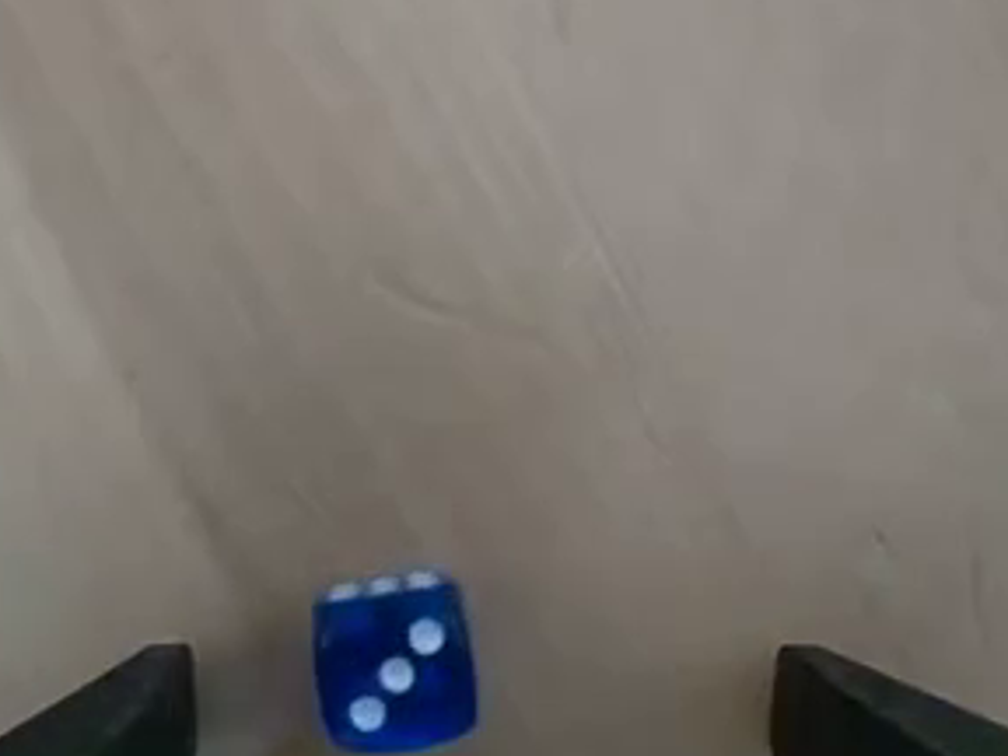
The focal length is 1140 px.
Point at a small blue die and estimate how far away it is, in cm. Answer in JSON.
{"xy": [390, 642], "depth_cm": 9.8}
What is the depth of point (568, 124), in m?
0.103
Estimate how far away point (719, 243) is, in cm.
10.3
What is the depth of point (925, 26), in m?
0.102
